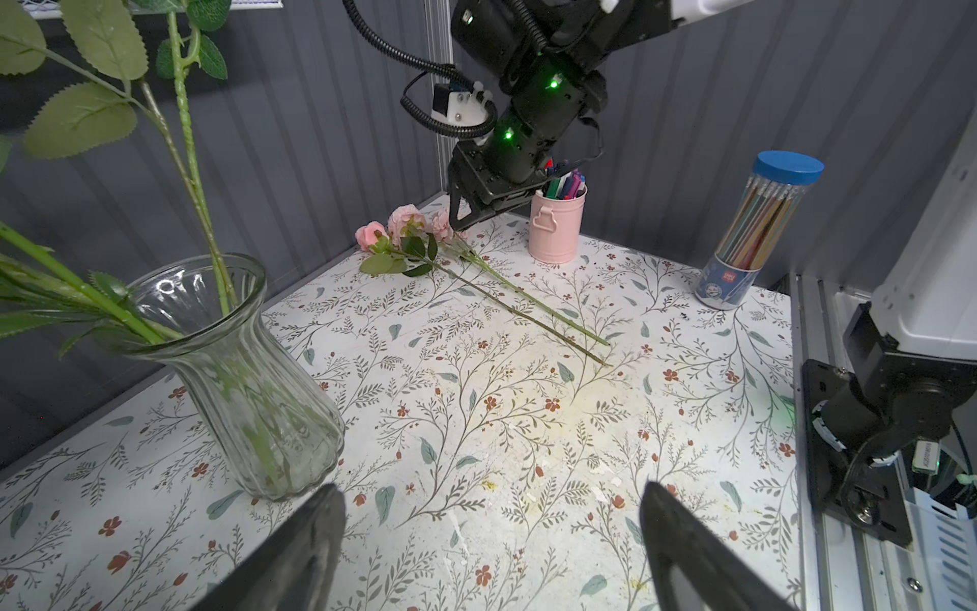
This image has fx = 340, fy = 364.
Measured from the fingertips in the gripper frame, the green stem located at 96,298 lies 21.8 cm to the left, 0.6 cm up and 10.9 cm forward.
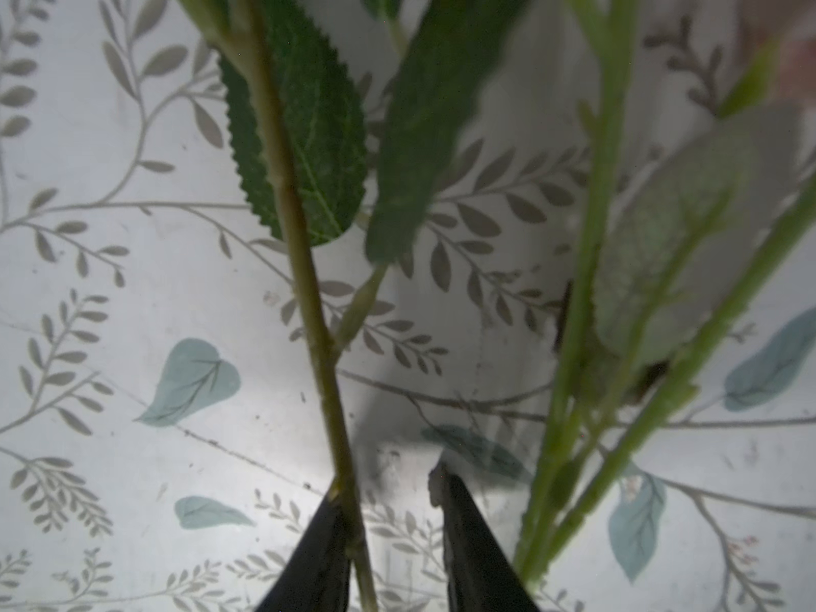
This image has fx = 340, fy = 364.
Measured from the fingertips in the gripper frame, the thin green stem located at 795,222 lies 8.3 cm to the right, 6.9 cm up and 1.0 cm forward.
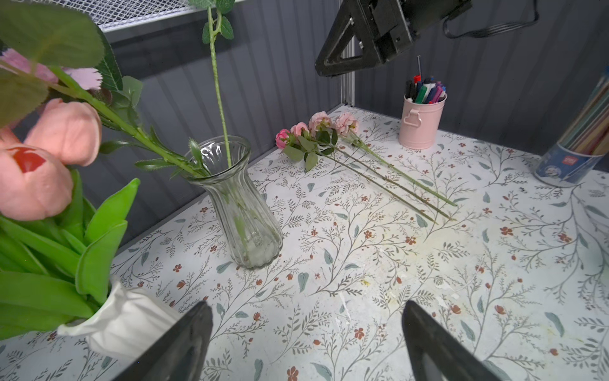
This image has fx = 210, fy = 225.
Measured from the fingertips in the gripper frame, the small pink bloom located at 66,131 lies 15.7 cm to the left, 5.7 cm up and 7.9 cm forward.
